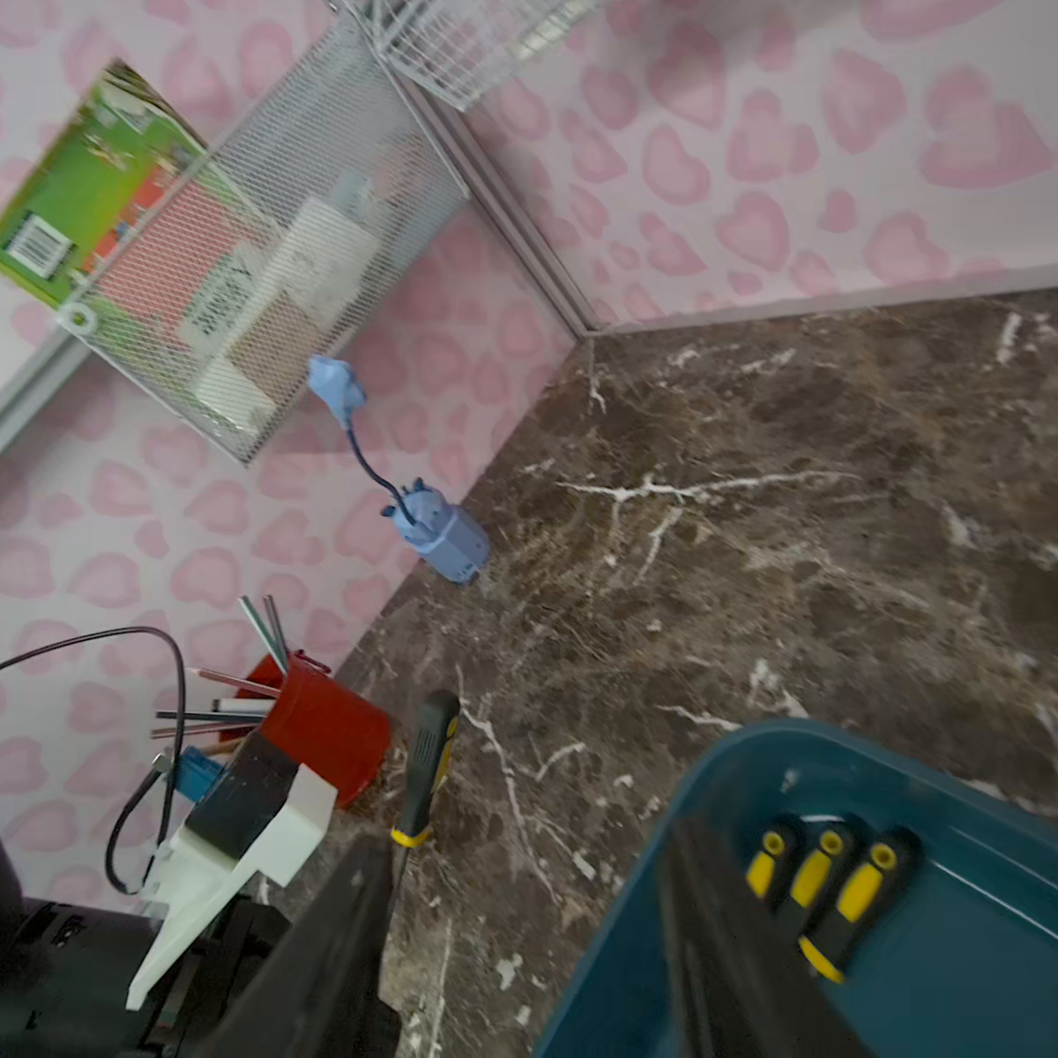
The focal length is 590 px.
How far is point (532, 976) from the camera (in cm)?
33.2
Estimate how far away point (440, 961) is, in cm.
37.7
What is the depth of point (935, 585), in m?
0.310
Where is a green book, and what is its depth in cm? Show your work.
Pixel: (98, 174)
Edge pixels: (3, 275), (164, 99)
Apparent size = √((164 − 3)² + (275 − 99)²) = 239 px
True size ≈ 18.8 cm
Depth = focal length × true size / apparent size = 590 × 18.8 / 239 = 46.4 cm
